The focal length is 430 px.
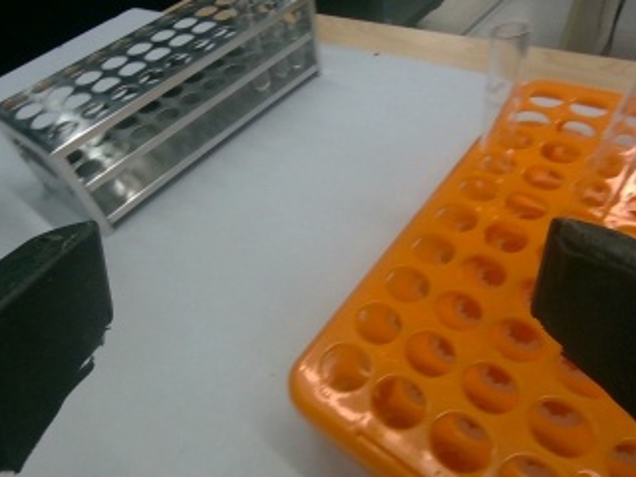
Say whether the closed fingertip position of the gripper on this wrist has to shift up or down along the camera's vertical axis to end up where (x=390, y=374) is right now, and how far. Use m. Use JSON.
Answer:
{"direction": "down", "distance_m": 0.041}

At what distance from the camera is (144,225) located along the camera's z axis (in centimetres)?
29.5

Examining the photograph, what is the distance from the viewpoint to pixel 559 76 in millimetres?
394

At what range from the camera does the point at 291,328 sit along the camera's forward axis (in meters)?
0.230

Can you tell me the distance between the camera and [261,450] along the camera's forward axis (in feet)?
0.624

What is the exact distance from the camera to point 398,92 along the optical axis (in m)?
0.371

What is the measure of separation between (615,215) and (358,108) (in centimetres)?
21.4

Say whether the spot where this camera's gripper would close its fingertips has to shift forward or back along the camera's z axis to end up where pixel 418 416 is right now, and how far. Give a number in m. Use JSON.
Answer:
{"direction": "forward", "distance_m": 0.036}

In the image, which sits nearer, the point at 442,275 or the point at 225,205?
the point at 442,275

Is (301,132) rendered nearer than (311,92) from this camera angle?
Yes

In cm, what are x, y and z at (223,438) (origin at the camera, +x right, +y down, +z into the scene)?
(-4.3, 9.2, 19.5)

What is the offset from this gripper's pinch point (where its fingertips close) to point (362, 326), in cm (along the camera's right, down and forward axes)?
(1.6, 2.7, 6.1)

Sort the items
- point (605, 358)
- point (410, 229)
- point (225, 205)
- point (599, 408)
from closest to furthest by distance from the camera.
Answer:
point (605, 358)
point (599, 408)
point (410, 229)
point (225, 205)

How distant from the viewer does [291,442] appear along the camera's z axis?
192mm

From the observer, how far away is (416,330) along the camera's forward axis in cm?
16.8

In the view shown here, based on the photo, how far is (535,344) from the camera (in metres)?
0.161

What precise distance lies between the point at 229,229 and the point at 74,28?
0.671 m

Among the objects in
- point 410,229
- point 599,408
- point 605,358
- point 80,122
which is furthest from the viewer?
point 80,122

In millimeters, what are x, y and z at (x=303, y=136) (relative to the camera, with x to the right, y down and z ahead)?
(-12, -82, 345)

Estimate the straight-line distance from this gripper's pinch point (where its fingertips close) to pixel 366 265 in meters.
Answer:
0.143

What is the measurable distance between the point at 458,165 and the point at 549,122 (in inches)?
2.49

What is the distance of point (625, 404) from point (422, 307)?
10.2 centimetres

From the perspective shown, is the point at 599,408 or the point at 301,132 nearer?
the point at 599,408

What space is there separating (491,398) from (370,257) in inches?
4.65

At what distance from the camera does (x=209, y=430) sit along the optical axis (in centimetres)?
19.8

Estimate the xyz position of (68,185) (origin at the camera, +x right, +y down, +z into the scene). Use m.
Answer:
(-0.160, -0.034, 0.265)

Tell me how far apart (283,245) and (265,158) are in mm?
92
